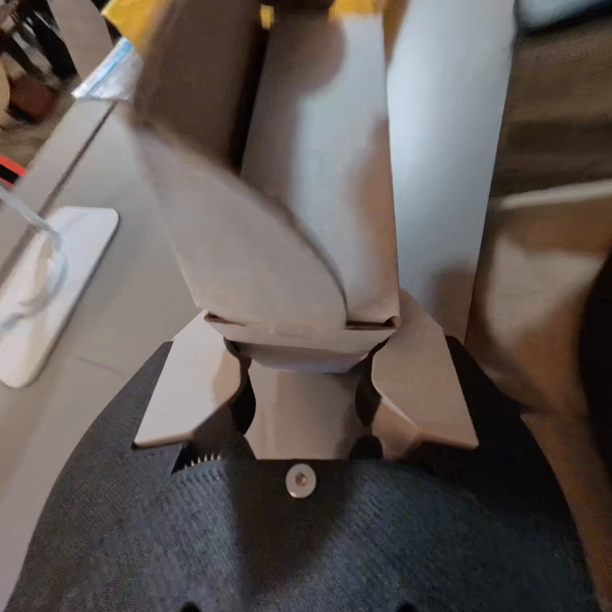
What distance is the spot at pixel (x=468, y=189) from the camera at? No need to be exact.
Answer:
I'd estimate 0.18 meters.
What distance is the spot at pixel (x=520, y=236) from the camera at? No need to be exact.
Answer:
I'd estimate 0.23 meters.
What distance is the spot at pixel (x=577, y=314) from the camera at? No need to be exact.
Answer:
I'd estimate 0.19 meters.
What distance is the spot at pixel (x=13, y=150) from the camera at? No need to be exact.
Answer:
I'd estimate 2.95 meters.
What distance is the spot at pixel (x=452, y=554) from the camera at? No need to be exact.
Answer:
I'd estimate 0.04 meters.
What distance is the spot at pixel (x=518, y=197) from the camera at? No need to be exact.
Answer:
I'd estimate 0.27 meters.
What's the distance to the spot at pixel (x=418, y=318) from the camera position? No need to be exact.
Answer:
Around 0.10 meters.
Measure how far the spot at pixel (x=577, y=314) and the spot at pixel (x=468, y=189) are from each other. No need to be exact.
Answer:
About 0.13 meters apart.
